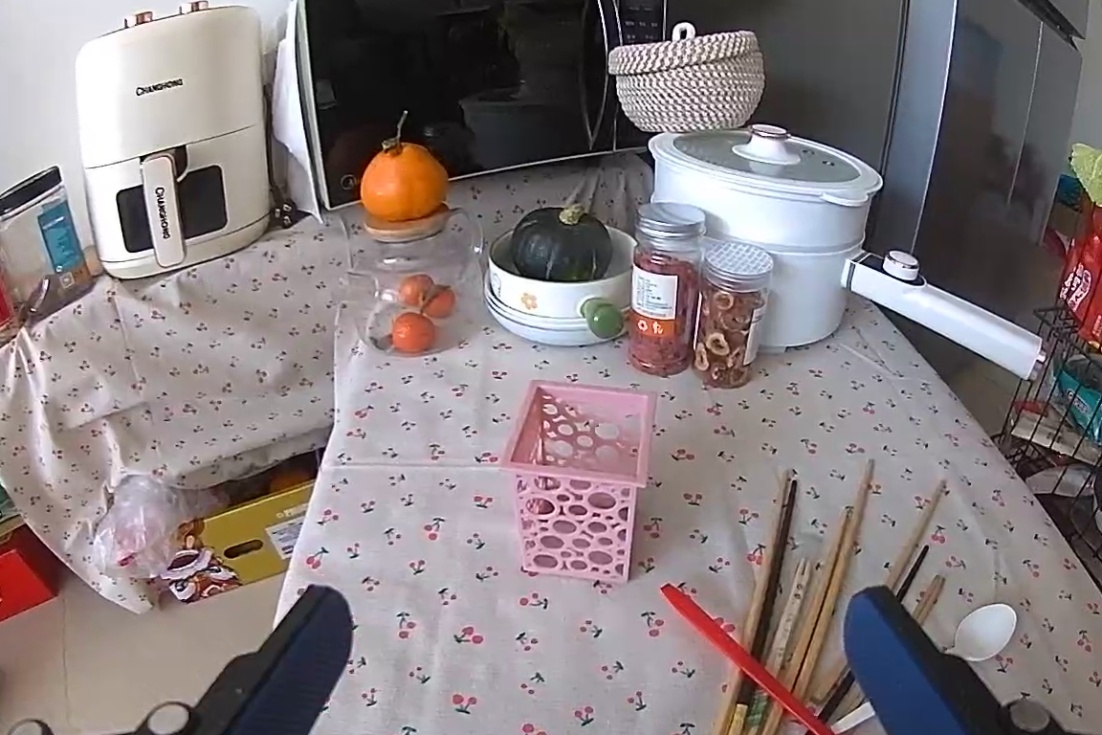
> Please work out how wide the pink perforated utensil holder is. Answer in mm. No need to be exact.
66
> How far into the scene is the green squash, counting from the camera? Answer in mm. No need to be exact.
527
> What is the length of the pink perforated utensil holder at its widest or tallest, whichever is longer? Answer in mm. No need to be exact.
117
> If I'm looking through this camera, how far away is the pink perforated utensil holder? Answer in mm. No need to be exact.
383
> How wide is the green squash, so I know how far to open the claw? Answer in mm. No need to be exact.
97
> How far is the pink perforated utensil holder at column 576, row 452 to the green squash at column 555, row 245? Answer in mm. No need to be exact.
235
